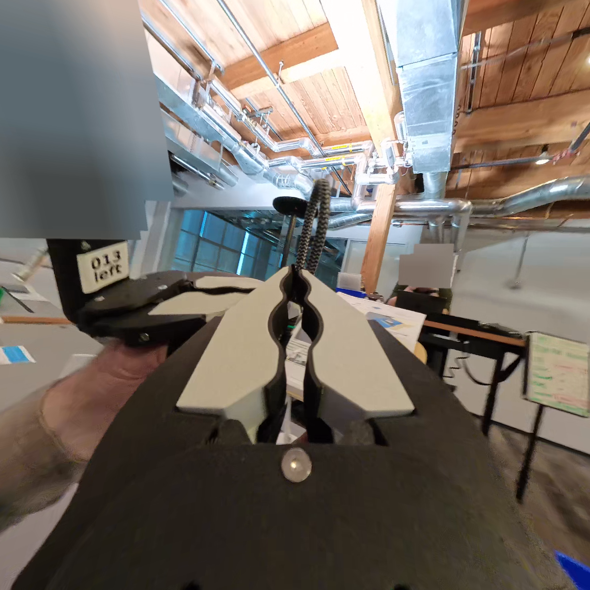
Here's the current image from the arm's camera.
depth of pixel 495,210: 3.0 m
pixel 277,22 depth from viewpoint: 2.2 m
closest between pixel 83,586 and pixel 446,5: pixel 83,586
depth of pixel 551,239: 3.6 m
Euclidean distance pixel 495,210 to pixel 446,5: 2.5 m
